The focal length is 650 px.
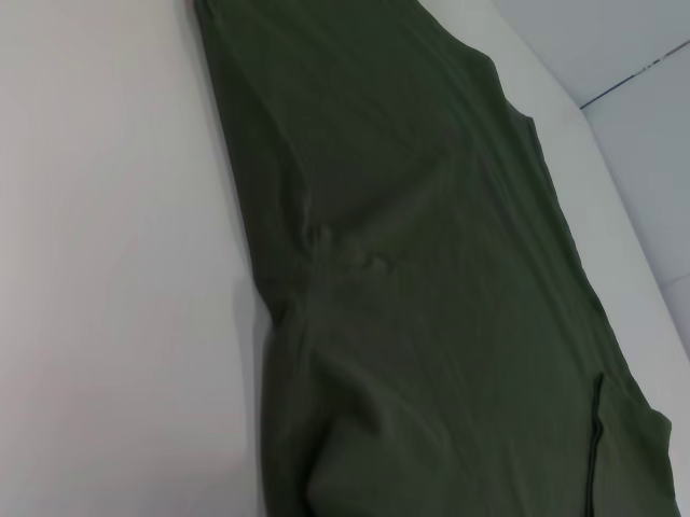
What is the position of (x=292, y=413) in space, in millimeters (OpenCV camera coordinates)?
(-18, 58, 255)

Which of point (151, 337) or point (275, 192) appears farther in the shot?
point (275, 192)

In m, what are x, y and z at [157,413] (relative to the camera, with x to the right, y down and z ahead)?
(-0.059, 0.049, 0.215)

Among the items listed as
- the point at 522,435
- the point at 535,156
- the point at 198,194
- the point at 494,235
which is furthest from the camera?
the point at 535,156

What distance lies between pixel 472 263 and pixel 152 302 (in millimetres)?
293

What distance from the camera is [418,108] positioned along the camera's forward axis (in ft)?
1.789

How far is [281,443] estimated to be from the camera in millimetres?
247

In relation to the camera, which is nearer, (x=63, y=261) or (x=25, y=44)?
(x=63, y=261)

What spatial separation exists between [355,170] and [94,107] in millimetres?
174

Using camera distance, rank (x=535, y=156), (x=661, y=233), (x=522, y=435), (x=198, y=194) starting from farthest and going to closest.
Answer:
1. (x=661, y=233)
2. (x=535, y=156)
3. (x=522, y=435)
4. (x=198, y=194)

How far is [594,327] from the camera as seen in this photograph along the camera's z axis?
0.628 meters

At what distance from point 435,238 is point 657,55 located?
93.1cm

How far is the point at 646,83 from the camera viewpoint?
1168 mm

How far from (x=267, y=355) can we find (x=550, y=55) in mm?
1021

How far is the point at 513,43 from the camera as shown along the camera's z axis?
3.342 ft

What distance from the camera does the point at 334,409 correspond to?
10.51 inches

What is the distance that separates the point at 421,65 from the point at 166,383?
18.10 inches

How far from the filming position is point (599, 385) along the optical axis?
0.564 meters

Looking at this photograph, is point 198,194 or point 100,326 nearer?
point 100,326

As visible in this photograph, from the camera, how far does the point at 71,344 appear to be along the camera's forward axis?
0.203 m

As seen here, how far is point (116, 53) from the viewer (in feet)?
0.932

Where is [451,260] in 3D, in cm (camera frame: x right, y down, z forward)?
(7.8, -0.2, 45.0)

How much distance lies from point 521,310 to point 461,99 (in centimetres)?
24.7
